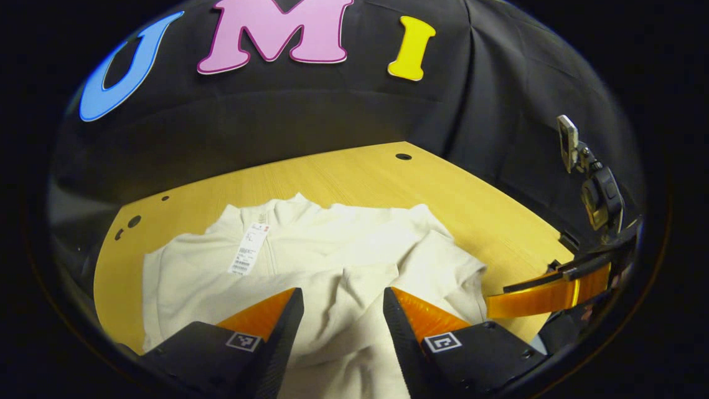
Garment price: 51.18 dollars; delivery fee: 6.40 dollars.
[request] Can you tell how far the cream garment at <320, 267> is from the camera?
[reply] 27.0 centimetres.
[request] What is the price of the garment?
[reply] The garment's price is 51.18 dollars.
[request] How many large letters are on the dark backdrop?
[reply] There are three large letters on the backdrop.
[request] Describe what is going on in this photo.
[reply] A gripper with two jaws is held over a garment spread on a wooden table, with a tag lying on the fabric. Behind the table hangs dark cloth with large colourful letters on it. Another device with an orange part is visible at the right.
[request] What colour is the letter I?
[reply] Yellow.
